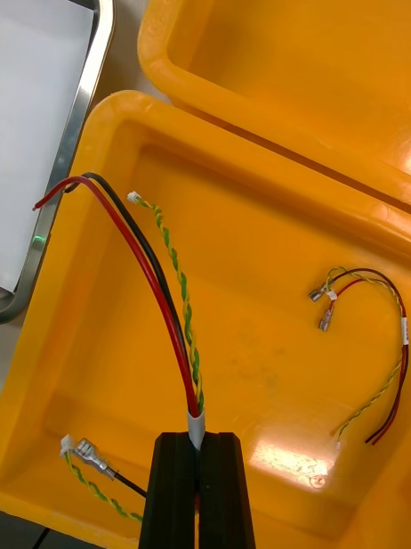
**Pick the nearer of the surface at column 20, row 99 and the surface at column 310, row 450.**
The surface at column 20, row 99

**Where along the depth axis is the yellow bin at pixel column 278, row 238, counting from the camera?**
26.9 centimetres

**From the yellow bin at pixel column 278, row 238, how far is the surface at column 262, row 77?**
11.4 centimetres

